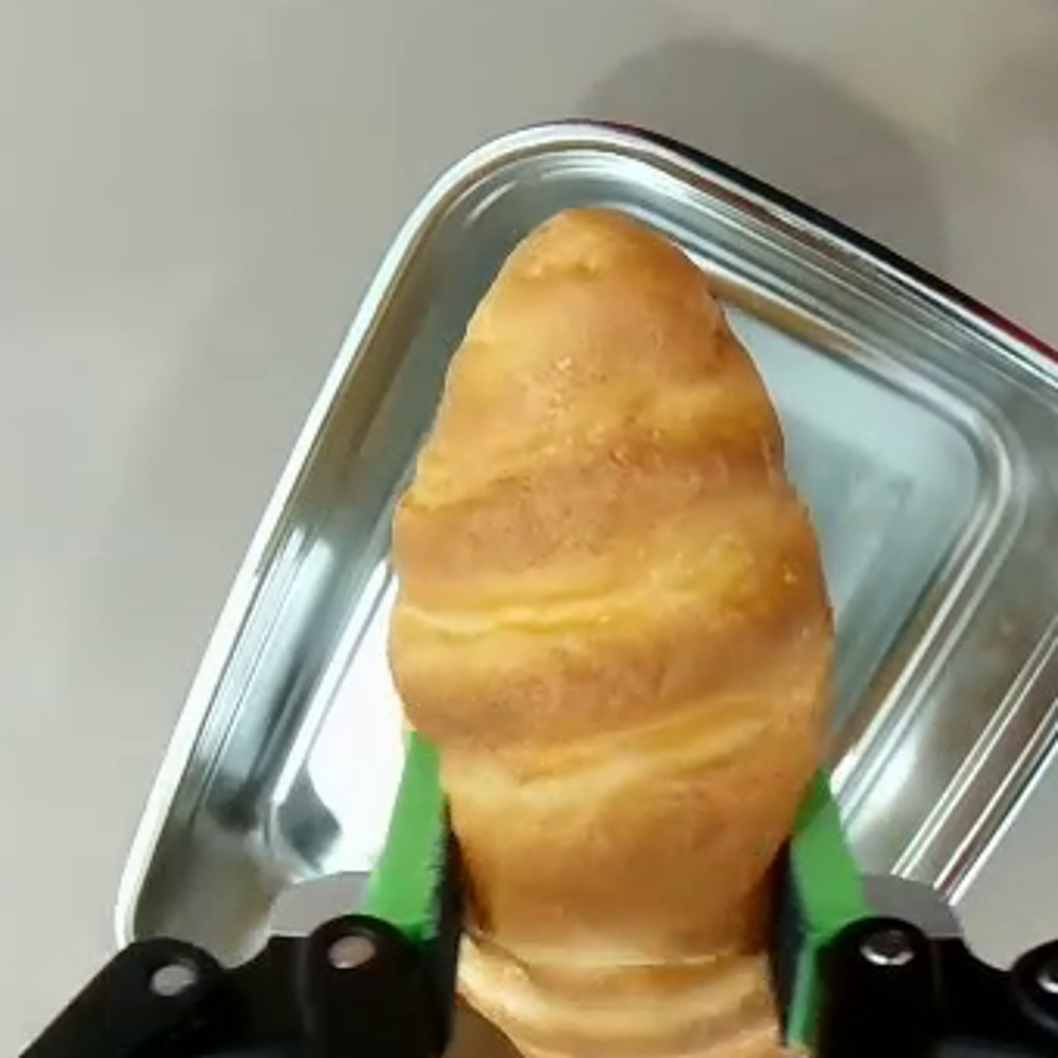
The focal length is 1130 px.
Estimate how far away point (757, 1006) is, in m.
0.129
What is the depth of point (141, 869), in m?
0.185
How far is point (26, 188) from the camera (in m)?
0.217
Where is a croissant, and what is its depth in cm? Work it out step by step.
Pixel: (611, 642)
Edge pixels: (389, 662), (827, 685)
Size in the image = sqrt((827 - 389)**2 + (685 - 662)**2) = 439 px
Real size ~ 5.0 cm
Distance from the camera = focal length * real size / size in the image = 1130 * 5.0 / 439 = 12.9 cm
